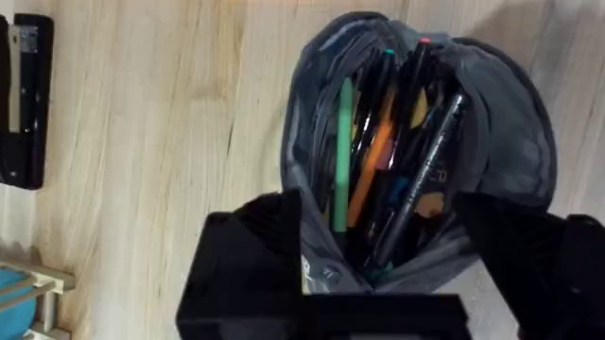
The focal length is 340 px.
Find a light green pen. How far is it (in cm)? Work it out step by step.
Position in the image: (342, 142)
Opposite edges: (340, 231), (347, 77)
Size in the image = sqrt((347 - 340)**2 + (231 - 77)**2) = 154 px
Real size ~ 11.0 cm
Depth = focal length * real size / size in the image = 340 * 11.0 / 154 = 24.3 cm
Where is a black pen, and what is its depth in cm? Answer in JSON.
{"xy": [419, 181], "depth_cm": 24.7}
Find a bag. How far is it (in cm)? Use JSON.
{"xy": [511, 132], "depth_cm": 19.7}
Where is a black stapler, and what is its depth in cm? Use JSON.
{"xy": [23, 99], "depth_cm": 36.1}
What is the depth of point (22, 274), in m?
0.368
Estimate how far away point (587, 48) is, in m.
0.240
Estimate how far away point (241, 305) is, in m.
0.111
